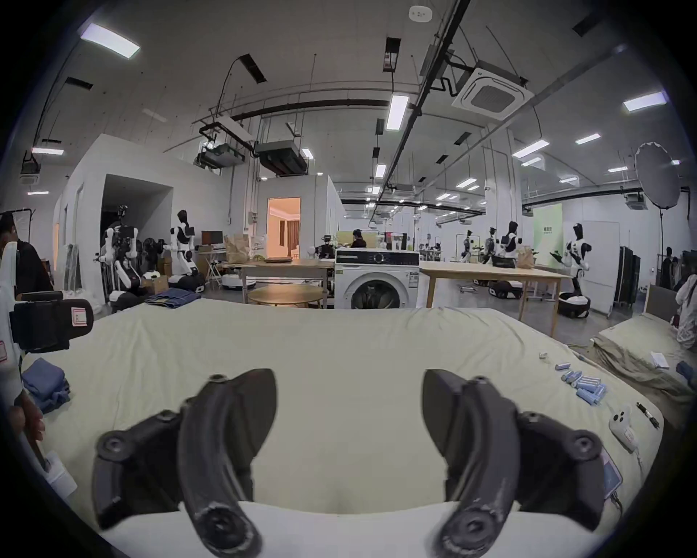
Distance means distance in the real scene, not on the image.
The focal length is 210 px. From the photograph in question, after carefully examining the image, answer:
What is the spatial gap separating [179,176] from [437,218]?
889.5 centimetres

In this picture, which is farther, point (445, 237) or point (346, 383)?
point (445, 237)

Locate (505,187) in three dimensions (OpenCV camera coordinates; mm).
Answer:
(4937, -2879, 4819)

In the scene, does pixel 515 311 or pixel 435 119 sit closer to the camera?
pixel 515 311

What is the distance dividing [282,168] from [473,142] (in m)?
7.079

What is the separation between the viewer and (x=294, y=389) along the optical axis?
15.54 inches

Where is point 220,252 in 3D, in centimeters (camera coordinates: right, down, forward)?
(-291.0, -61.2, 410.7)

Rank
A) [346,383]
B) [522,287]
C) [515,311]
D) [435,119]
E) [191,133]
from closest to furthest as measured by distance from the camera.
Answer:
[346,383] → [515,311] → [522,287] → [191,133] → [435,119]

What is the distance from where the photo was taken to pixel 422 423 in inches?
11.75

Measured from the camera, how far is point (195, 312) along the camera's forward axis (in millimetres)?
790

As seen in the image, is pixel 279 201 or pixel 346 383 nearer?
pixel 346 383

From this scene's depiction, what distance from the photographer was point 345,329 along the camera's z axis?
28.99 inches

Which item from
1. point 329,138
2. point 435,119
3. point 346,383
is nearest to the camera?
point 346,383

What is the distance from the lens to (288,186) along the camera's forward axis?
19.714 ft

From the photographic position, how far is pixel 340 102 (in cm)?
301.2

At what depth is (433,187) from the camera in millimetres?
8123

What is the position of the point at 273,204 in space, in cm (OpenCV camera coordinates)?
(-254.5, -254.5, 648.5)

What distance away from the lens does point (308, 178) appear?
5.976 metres

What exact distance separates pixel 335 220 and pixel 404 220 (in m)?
2.759

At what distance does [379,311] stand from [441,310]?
1.031 ft

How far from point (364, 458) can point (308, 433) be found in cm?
10.2

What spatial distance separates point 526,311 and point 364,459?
145.82 inches

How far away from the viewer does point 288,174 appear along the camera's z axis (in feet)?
19.351
